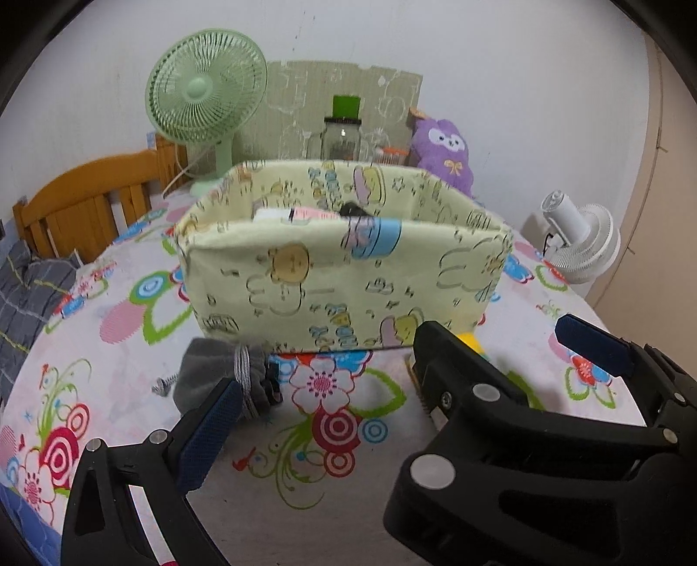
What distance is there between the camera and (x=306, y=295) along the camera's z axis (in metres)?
0.141

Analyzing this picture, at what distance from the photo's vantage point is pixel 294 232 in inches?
4.53

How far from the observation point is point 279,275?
13.0cm

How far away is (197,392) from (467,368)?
0.400 ft

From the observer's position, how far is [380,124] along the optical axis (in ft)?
1.740

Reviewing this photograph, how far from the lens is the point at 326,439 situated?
139mm

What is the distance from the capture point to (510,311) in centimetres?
24.3

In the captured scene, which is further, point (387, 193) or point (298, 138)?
point (298, 138)

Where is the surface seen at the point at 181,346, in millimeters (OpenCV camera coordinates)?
(-130, 33, 174)

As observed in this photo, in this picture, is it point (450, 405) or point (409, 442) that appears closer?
point (450, 405)

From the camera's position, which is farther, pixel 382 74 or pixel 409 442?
pixel 382 74

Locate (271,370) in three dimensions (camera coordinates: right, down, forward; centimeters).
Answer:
(-4.5, 3.7, 14.3)

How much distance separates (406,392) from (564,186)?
0.971 m

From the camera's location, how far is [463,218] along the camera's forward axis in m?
0.187

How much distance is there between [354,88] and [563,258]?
28.50 inches

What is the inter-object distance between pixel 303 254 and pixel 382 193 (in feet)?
0.550

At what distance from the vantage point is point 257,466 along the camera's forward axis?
120 mm

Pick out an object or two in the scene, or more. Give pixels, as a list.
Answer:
- grey rolled sock (218, 375)
